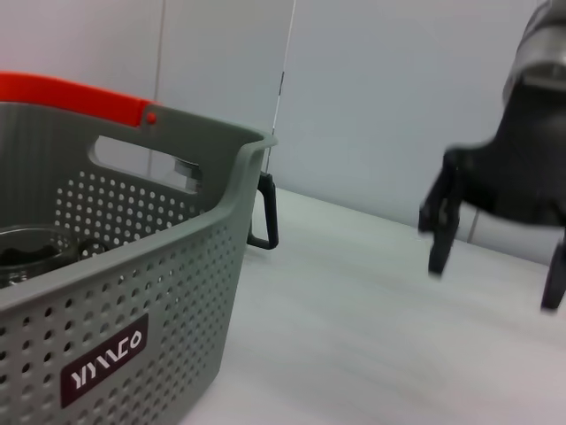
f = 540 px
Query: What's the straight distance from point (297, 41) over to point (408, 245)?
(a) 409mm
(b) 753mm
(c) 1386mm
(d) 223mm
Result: a
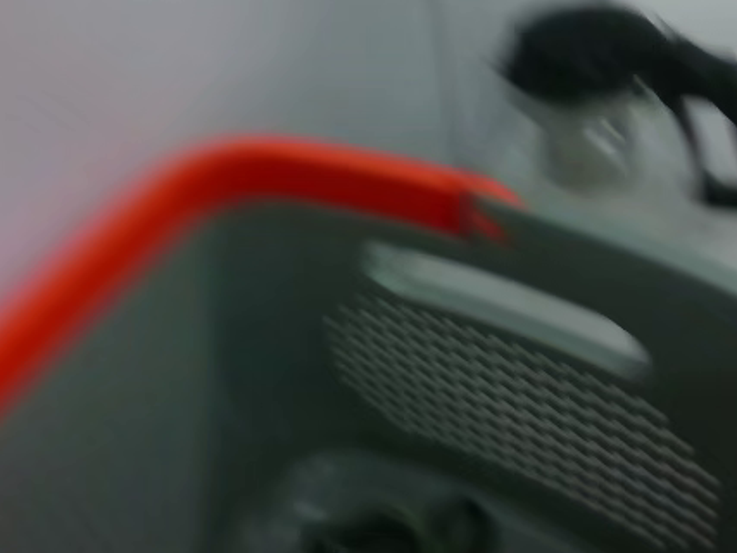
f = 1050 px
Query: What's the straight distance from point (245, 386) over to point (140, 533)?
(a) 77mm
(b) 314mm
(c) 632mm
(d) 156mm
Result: a
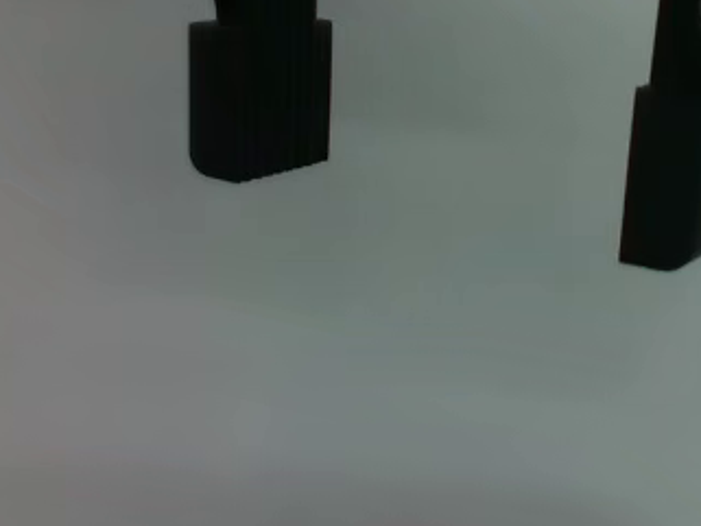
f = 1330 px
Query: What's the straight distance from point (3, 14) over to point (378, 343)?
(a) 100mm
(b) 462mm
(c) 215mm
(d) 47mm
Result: a
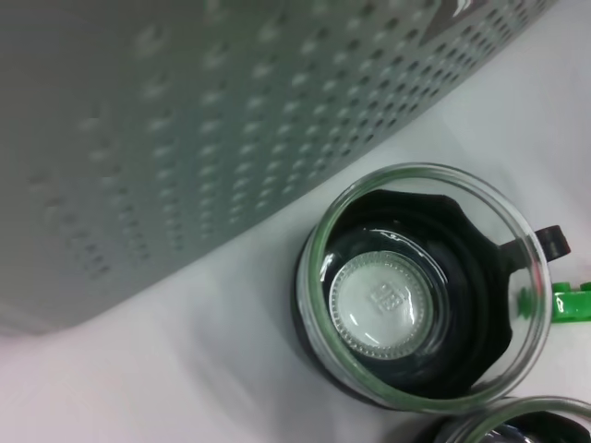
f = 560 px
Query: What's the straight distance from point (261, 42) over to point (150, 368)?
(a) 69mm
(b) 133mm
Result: b
